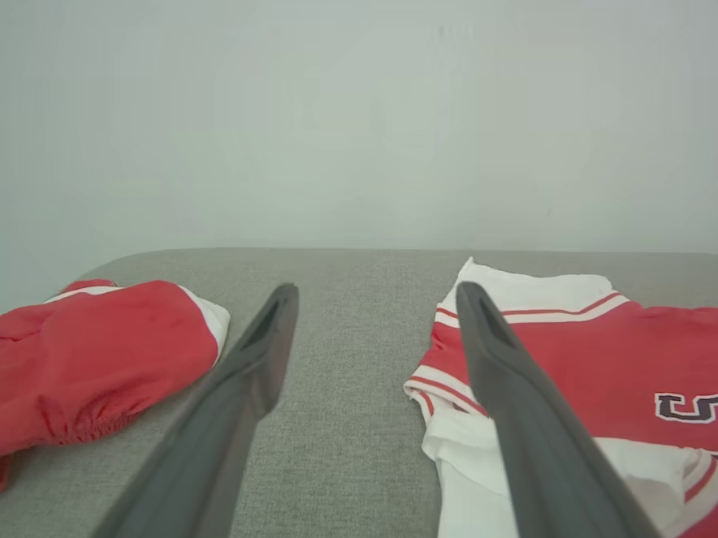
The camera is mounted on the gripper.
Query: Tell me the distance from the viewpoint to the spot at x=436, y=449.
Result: The depth is 8.2 inches.
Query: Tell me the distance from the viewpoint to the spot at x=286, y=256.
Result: The depth is 18.0 inches.
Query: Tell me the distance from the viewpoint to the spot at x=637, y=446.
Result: The depth is 6.9 inches.
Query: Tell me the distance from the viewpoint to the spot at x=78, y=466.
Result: The depth is 8.5 inches.
